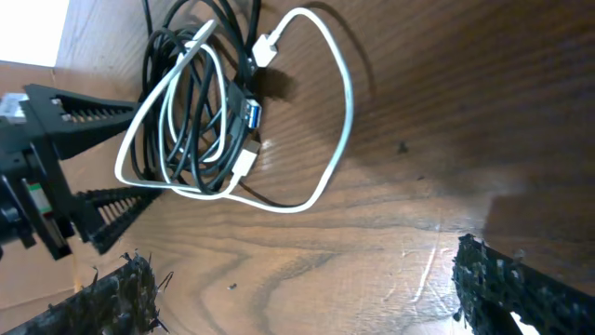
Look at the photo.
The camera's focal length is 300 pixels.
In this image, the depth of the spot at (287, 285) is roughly 18.2 cm.
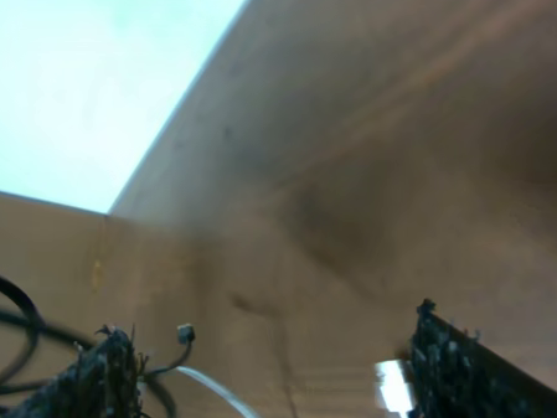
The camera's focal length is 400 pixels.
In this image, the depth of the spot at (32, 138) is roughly 81.0 cm.
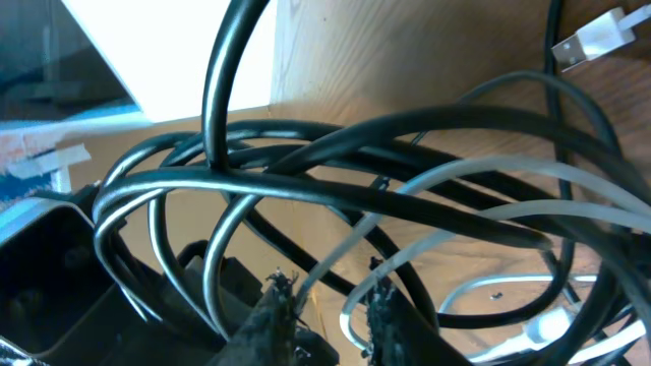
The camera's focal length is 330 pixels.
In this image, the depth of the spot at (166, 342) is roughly 12.5 cm.
